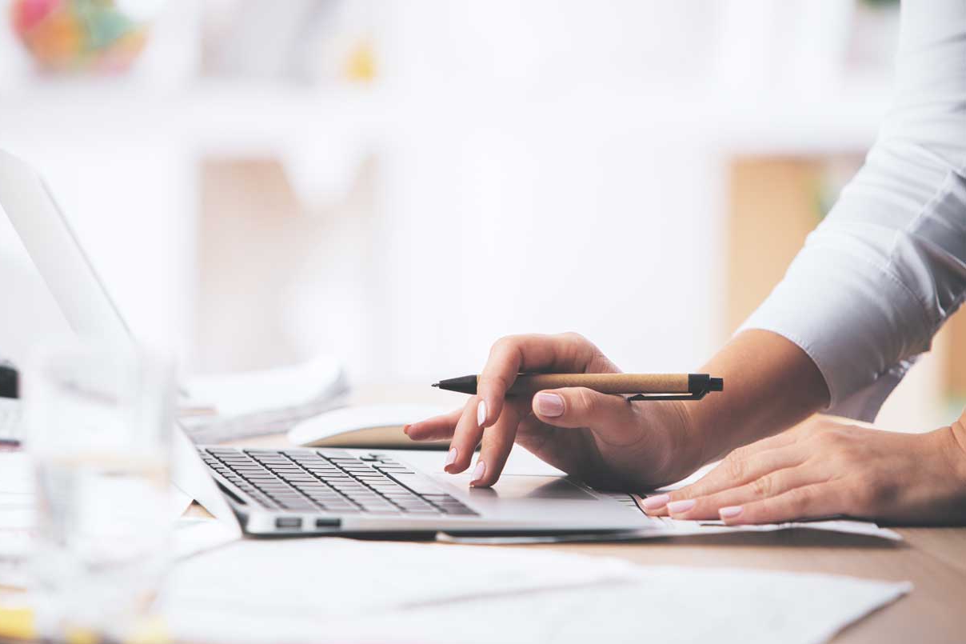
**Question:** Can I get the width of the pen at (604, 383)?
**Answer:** 10 mm

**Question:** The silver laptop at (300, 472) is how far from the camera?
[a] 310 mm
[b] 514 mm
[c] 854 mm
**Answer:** [c] 854 mm

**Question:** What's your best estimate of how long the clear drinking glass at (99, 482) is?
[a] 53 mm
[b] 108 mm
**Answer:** [b] 108 mm

